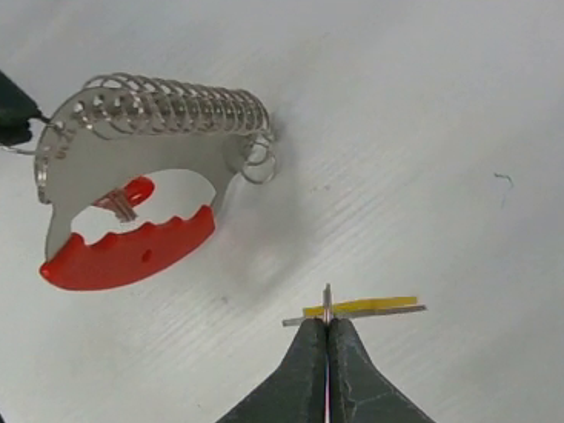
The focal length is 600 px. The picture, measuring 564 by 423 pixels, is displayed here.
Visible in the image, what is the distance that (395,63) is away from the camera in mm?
321

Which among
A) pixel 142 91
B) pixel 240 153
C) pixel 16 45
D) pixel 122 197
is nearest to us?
pixel 142 91

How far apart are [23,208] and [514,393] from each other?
0.967 ft

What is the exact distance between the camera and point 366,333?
0.301 meters

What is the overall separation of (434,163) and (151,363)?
187mm

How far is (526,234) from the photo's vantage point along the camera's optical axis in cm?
28.7

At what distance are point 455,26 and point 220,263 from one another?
0.177 m

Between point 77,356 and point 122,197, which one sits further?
point 77,356

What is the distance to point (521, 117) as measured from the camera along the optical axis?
298mm

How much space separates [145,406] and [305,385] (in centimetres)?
25.8

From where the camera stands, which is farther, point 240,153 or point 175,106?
point 240,153

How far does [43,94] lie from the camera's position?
14.97 inches

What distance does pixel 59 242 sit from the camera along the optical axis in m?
0.230

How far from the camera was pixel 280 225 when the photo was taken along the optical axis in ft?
1.062

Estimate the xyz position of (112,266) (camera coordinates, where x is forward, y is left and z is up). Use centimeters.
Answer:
(25.6, 7.0, -2.3)

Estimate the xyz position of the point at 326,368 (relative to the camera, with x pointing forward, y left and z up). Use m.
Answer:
(0.109, -0.008, -0.029)

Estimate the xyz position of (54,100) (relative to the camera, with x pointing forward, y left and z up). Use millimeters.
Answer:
(377, 135, 65)

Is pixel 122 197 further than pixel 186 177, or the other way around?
pixel 186 177

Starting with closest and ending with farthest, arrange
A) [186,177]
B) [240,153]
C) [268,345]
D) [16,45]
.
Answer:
[240,153]
[268,345]
[186,177]
[16,45]

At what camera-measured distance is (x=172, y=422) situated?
0.322 meters

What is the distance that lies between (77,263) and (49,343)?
0.437 feet

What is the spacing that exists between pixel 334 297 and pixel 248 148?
0.286ft

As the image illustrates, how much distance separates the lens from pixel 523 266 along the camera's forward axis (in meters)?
0.285
